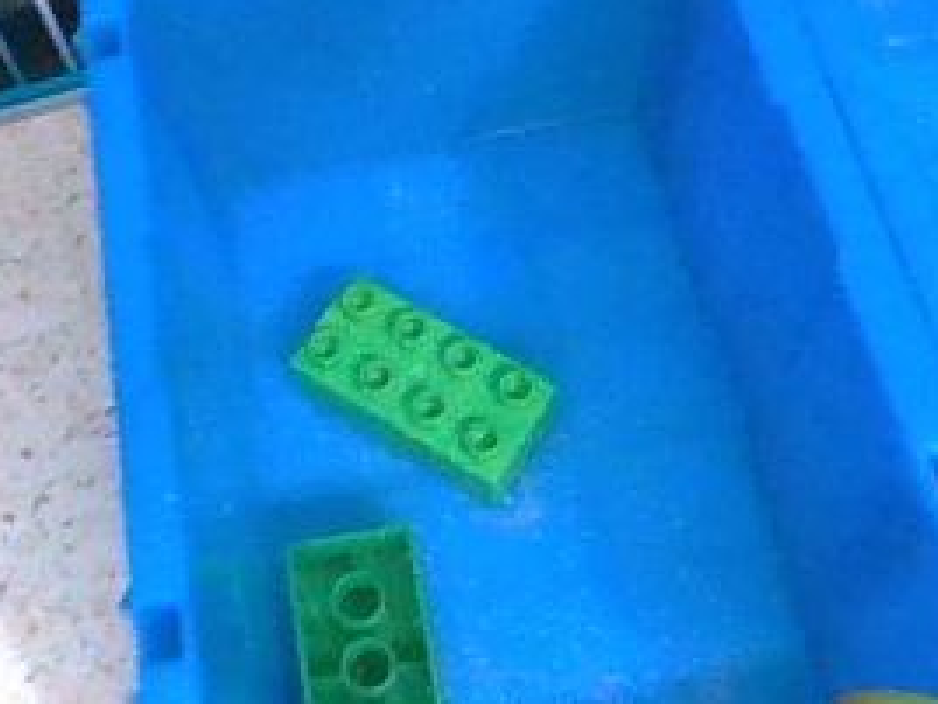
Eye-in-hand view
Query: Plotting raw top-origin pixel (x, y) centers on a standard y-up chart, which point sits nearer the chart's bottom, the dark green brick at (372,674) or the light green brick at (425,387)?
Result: The light green brick.
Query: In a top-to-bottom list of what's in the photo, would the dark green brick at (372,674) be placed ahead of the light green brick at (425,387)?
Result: No.
